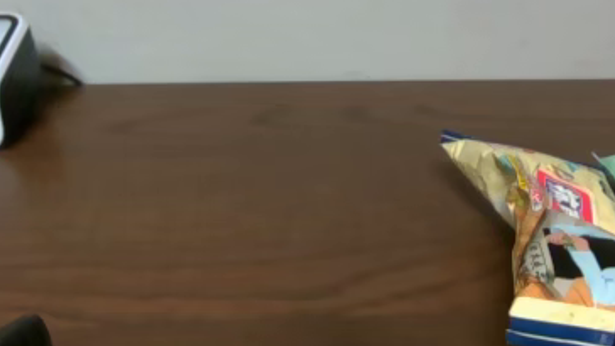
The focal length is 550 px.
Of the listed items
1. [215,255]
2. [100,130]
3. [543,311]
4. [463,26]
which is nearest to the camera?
[543,311]

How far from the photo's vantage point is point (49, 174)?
1.427 feet

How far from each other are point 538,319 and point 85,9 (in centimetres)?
49.5

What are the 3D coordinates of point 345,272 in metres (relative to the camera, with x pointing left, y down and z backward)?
(-0.024, 0.063, -0.345)

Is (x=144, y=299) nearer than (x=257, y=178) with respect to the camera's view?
Yes

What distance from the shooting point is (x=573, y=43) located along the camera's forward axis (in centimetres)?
59.6

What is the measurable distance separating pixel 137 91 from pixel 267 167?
0.671 ft

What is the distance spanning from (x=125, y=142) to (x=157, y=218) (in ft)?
0.386

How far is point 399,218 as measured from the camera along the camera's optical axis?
0.393 meters

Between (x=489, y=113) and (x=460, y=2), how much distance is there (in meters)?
0.124

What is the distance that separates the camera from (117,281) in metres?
0.339

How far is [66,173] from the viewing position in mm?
437

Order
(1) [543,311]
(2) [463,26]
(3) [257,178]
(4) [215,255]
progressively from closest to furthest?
(1) [543,311] < (4) [215,255] < (3) [257,178] < (2) [463,26]

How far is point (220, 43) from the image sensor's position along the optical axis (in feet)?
1.861

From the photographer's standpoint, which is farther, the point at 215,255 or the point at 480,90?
the point at 480,90

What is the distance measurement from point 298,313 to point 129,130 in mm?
264

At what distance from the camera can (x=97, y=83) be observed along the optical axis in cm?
58.6

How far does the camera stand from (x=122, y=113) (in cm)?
52.3

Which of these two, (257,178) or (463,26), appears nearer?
(257,178)

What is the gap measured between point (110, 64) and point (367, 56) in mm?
270

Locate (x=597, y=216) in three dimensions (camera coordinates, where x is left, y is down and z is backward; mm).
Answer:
(-181, 27, -335)

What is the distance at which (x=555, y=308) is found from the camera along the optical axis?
0.240m

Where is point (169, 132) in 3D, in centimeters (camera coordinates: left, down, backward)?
(12.3, -3.6, -49.4)
